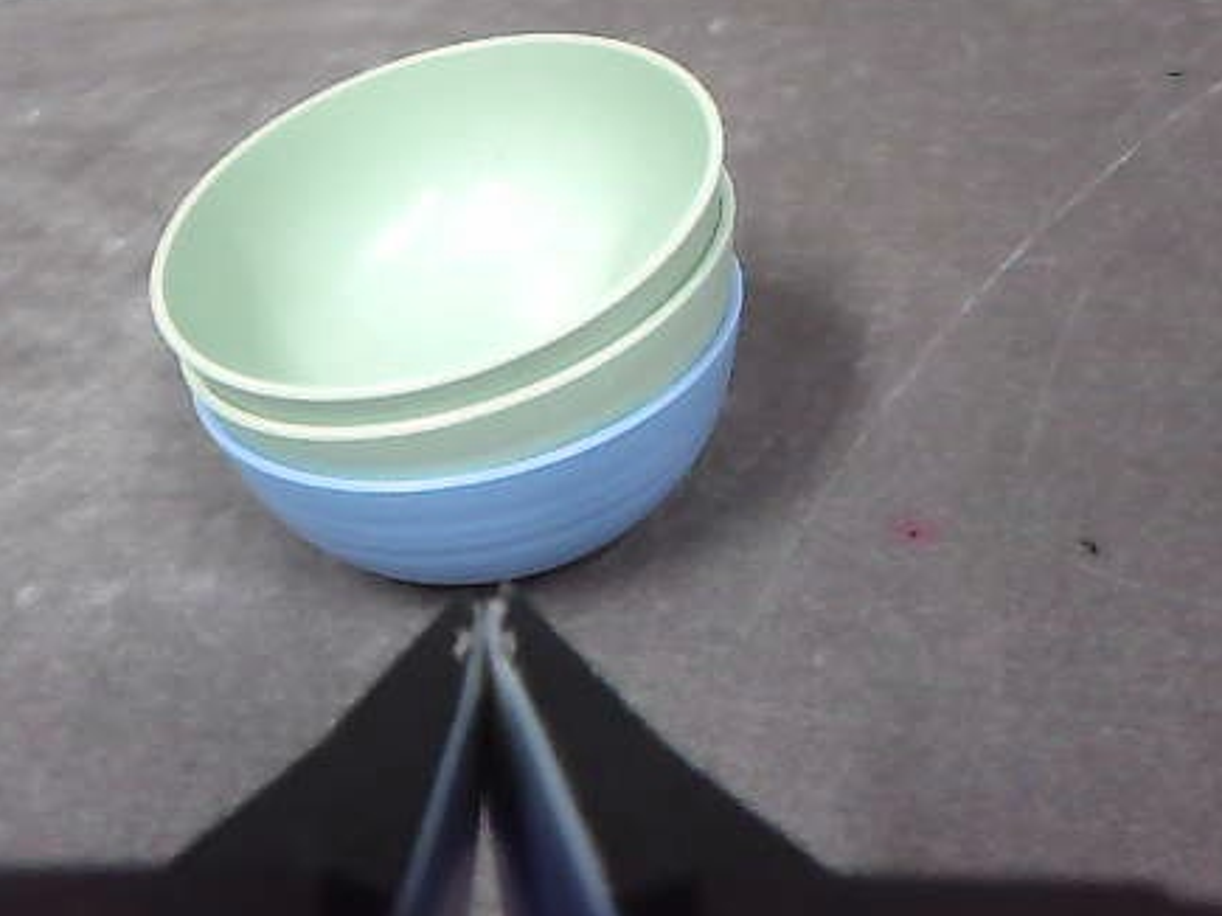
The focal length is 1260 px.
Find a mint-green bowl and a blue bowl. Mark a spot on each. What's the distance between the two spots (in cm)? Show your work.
Mint-green bowl: at (462, 217), depth ~ 36.8 cm
Blue bowl: at (518, 518), depth ~ 26.7 cm
Offset across the image ~ 7.8 cm
Depth offset = 36.8 - 26.7 = 10.1 cm
Distance = sqrt(offset across the image**2 + depth offset**2) = sqrt(7.8**2 + 10.1**2) = 12.8 cm
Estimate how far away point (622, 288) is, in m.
0.246
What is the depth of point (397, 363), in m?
0.355
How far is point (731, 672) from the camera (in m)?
0.274
